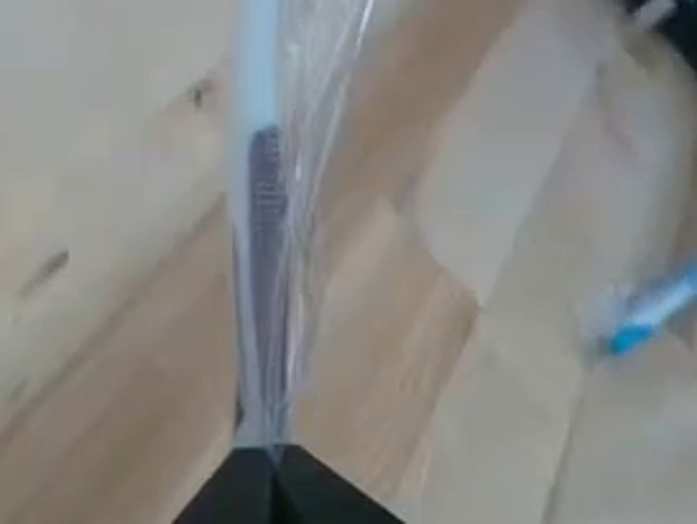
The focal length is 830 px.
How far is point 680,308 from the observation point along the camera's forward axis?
13.82 inches

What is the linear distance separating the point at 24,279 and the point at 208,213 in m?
0.055

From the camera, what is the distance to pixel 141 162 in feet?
0.643

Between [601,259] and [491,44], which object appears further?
[491,44]

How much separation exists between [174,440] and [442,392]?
8.8 cm

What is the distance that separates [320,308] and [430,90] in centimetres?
11.8

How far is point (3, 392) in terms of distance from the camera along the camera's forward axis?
0.145 m

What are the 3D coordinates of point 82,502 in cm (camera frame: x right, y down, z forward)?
(-4.9, 4.5, 14.5)

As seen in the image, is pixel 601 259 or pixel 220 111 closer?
pixel 220 111

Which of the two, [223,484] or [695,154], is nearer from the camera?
[223,484]

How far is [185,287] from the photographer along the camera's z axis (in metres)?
0.187

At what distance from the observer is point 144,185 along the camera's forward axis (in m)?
0.193

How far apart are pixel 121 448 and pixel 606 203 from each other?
0.248 metres

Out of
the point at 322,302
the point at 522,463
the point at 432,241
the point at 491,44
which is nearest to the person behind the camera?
the point at 322,302

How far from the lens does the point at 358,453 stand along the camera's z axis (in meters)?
0.199

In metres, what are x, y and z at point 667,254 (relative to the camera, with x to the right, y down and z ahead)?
(0.127, -0.002, 0.365)

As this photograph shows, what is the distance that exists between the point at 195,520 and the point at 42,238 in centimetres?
10.6

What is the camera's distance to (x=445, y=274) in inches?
10.09

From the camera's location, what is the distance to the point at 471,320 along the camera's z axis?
0.254 metres

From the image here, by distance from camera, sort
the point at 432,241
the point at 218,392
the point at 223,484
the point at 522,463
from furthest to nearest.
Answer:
the point at 432,241
the point at 522,463
the point at 218,392
the point at 223,484

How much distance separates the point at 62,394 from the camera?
153mm

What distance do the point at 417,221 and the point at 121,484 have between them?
0.448ft

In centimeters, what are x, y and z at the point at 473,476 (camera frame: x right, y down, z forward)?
(3.2, 5.7, 22.2)
